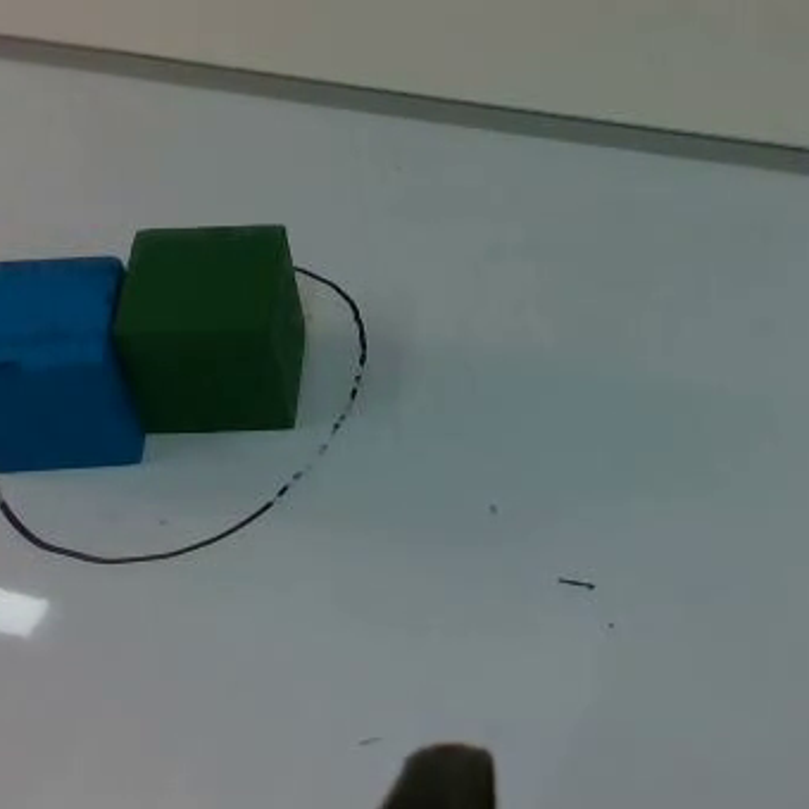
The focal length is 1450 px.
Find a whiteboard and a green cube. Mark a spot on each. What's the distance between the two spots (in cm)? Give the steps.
Whiteboard: pixel (655, 441), depth ≈ 48.2 cm
Green cube: pixel (210, 329), depth ≈ 44.8 cm
Difference across the image ≈ 14.4 cm
Depth difference = 48.2 - 44.8 = 3.4 cm
Total distance = √(difference across the image² + depth difference²) = √(14.4² + 3.4²) = 14.8 cm
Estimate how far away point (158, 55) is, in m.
0.628
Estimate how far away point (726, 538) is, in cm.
45.5
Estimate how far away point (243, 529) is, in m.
0.460
